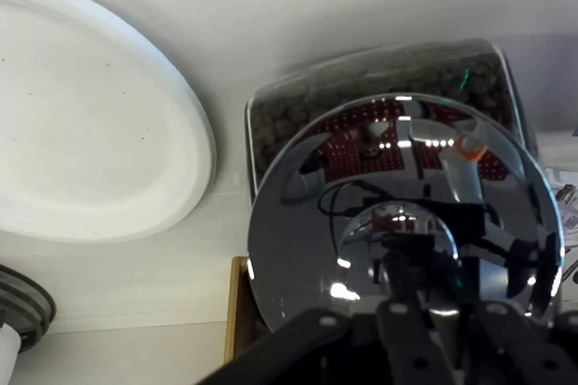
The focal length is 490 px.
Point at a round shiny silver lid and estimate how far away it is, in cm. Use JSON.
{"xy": [402, 178], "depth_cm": 19.7}
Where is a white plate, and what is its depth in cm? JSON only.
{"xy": [53, 138], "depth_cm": 33.8}
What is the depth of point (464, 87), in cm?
23.5
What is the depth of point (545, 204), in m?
0.196
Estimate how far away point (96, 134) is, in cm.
33.8
